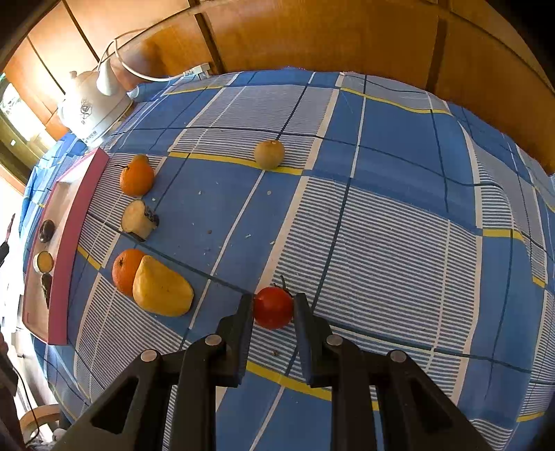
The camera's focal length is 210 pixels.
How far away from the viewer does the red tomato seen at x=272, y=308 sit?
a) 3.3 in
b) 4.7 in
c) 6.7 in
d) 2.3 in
b
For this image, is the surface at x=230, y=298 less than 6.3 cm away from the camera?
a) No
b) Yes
a
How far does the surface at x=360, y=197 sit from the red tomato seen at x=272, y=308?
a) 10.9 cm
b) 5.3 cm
a
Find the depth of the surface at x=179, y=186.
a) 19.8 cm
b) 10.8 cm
a
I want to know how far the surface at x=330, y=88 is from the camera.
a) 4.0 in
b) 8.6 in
b
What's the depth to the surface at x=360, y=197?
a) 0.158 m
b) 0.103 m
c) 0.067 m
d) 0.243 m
a
